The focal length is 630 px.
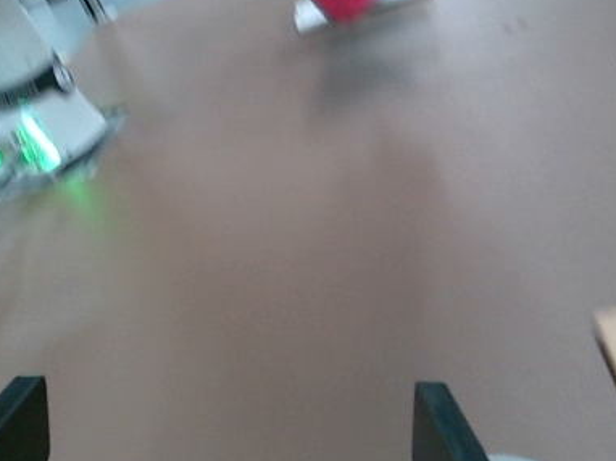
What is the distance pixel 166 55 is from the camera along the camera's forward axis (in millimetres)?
1207

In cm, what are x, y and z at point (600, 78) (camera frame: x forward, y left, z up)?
(70.5, -33.0, 17.3)

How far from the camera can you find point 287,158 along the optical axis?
0.785 meters

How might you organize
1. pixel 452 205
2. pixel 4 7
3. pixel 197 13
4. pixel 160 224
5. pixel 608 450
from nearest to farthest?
pixel 608 450 < pixel 452 205 < pixel 160 224 < pixel 4 7 < pixel 197 13

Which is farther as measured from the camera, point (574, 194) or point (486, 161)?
point (486, 161)

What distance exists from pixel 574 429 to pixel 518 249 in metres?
0.172

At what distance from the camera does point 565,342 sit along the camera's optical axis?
1.587ft

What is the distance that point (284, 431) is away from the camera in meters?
0.502

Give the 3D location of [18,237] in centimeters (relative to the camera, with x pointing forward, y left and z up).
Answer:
(85.7, 40.6, -1.0)

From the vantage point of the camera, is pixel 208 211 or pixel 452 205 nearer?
pixel 452 205

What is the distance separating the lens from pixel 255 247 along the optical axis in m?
0.678

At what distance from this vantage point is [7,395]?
140 millimetres

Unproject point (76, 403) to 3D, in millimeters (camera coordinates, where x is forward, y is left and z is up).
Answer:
(593, 219, -163)

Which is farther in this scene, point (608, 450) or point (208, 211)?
point (208, 211)

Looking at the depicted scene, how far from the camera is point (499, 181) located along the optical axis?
0.633 m

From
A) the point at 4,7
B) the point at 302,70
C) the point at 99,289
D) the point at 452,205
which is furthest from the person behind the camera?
the point at 302,70

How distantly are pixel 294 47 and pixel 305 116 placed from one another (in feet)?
0.789

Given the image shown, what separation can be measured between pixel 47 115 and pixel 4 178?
129 mm

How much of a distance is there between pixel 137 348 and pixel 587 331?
1.324ft

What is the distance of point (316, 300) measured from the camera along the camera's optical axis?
1.949ft

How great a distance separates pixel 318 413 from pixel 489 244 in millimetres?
217

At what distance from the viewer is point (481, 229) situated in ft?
1.951

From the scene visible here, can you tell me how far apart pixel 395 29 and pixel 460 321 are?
582 millimetres
